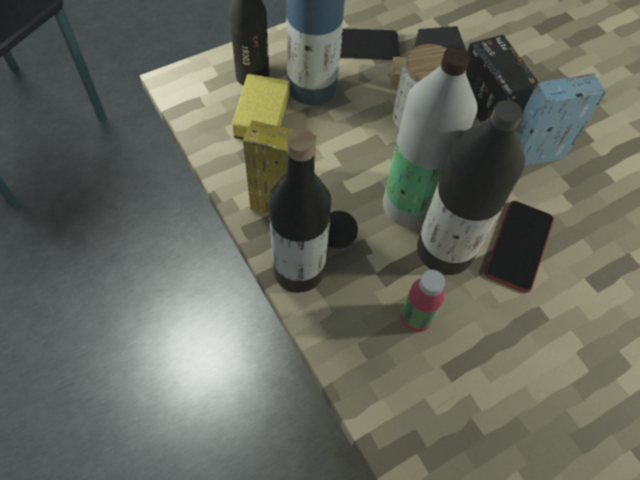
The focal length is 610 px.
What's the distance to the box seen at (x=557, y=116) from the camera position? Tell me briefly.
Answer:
Its depth is about 90.8 centimeters.
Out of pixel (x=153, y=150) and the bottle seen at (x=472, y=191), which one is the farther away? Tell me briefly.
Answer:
That would be pixel (x=153, y=150).
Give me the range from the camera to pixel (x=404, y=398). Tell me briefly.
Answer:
81.3 centimeters from the camera.
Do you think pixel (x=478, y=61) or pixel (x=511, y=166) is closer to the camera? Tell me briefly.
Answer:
That would be pixel (x=511, y=166).
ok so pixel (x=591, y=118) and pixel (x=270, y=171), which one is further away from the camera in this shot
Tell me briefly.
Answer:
Pixel (x=591, y=118) is further away.
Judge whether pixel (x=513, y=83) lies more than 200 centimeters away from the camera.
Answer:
no
